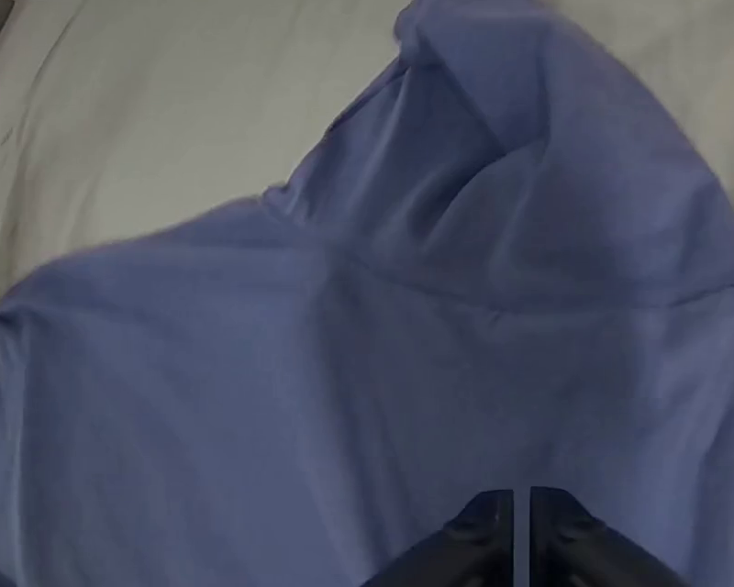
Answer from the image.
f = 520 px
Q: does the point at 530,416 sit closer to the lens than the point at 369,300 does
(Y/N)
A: Y.
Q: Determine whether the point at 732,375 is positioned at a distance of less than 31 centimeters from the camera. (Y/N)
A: Y.
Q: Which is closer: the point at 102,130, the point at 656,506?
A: the point at 656,506
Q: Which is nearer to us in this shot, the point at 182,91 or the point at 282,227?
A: Looks like the point at 282,227.
